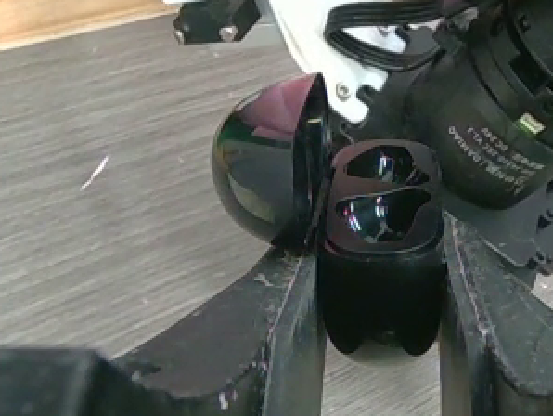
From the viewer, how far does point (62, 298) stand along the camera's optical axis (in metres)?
0.338

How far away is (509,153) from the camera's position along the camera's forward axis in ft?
0.677

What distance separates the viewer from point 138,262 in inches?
13.86

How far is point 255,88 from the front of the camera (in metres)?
0.432

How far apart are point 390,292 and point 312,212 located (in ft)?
0.062

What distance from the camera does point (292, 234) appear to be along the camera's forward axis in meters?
0.122

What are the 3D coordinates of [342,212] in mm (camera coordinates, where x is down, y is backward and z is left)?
(1, -125, -11)

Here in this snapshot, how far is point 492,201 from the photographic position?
0.748ft

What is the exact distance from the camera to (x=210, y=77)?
0.434 m

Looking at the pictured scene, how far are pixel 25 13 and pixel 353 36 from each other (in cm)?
25.6

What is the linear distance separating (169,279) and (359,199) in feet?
0.762

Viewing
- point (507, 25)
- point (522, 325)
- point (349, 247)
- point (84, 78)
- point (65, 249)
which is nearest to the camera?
point (522, 325)

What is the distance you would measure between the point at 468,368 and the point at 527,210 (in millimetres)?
174

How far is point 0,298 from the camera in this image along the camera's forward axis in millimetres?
335

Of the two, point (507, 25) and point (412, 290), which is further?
point (507, 25)

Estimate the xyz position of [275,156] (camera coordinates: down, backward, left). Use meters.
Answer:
(-0.008, -0.119, 0.000)

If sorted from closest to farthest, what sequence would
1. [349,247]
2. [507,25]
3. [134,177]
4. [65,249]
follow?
[349,247], [507,25], [65,249], [134,177]

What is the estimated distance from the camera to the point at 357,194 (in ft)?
0.417

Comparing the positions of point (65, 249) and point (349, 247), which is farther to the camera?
point (65, 249)

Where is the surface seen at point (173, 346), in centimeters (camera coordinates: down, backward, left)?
(1.5, -8.5, 1.1)

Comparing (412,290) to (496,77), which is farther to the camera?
(496,77)

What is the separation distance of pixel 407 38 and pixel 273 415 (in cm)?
19.1

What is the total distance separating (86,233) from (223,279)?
6.9 centimetres
